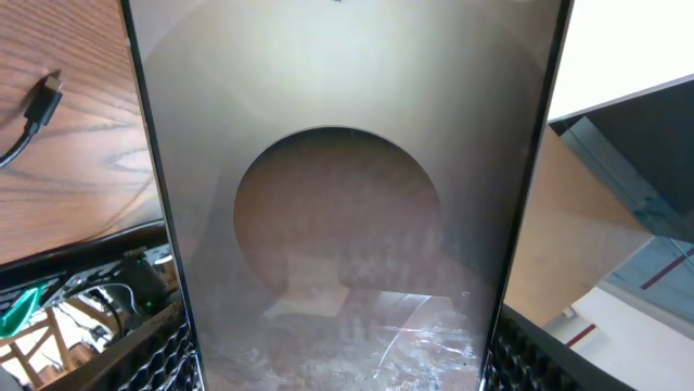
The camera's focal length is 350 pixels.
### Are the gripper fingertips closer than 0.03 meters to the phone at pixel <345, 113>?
no

